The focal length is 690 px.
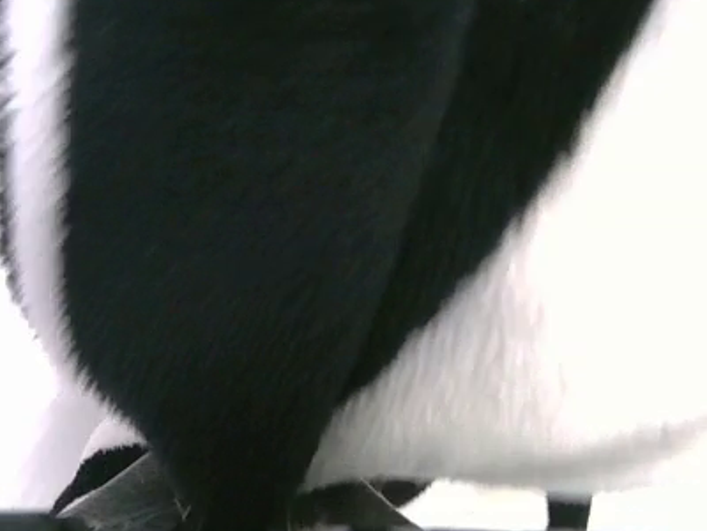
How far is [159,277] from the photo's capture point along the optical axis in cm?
11.7

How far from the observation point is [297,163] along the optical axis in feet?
0.377

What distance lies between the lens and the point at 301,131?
11.4cm

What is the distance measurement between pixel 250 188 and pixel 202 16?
27 millimetres

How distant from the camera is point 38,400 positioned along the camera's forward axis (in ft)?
0.694

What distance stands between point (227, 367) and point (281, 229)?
0.026 meters

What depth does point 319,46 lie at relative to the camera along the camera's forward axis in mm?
112

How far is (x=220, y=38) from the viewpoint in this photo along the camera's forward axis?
0.362ft

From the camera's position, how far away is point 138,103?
11.3cm

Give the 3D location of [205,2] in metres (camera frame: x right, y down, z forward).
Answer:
(-0.023, -0.041, 0.109)

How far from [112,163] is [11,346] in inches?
4.90

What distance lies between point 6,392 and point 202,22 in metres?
0.151

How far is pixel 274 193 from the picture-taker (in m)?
0.115

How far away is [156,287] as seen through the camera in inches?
4.62

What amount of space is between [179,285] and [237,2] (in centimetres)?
4.6

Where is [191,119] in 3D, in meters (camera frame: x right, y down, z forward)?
(-0.027, -0.024, 0.113)

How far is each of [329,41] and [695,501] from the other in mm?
281

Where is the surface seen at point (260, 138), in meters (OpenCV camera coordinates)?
(-0.015, -0.020, 0.114)
